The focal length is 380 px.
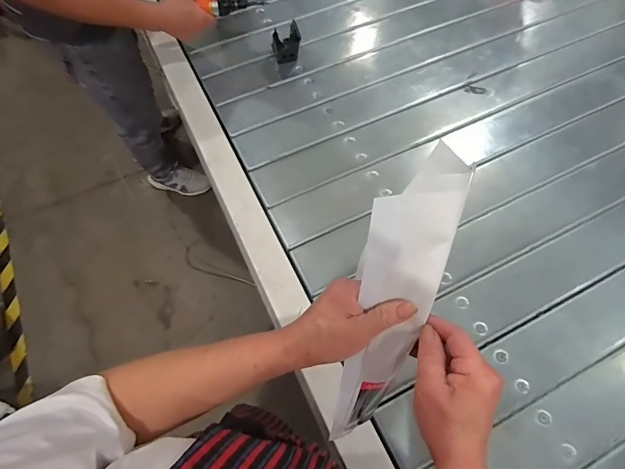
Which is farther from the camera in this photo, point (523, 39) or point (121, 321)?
point (121, 321)

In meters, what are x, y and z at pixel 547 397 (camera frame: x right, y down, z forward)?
(0.364, 0.252, 0.589)

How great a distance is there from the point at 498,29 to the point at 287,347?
1.14 m

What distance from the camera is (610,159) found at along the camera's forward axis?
0.83 meters

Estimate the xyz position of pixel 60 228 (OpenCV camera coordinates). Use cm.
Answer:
(-104.2, -2.5, 157.4)

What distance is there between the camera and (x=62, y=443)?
255mm

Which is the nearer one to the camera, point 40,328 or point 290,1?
point 290,1

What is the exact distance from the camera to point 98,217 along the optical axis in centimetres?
158.9

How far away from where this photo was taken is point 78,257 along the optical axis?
1.56 metres

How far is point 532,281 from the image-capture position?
2.236 ft

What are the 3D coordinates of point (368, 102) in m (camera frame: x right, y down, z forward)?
(0.129, -0.300, 0.870)

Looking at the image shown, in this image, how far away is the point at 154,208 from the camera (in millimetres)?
1616

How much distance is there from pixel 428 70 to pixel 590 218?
482mm

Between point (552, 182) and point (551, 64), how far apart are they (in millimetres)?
386

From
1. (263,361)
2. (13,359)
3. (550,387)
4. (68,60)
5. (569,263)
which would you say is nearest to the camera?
(263,361)

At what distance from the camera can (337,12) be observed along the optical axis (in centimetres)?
105.4

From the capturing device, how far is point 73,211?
1603 millimetres

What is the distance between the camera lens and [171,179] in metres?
1.58

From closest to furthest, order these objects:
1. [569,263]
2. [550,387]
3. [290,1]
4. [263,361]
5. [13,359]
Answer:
1. [263,361]
2. [550,387]
3. [569,263]
4. [290,1]
5. [13,359]

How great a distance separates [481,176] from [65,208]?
1.61m

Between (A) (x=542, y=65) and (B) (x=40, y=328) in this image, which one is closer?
(A) (x=542, y=65)

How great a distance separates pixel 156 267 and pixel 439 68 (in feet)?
3.95

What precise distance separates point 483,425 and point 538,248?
541mm
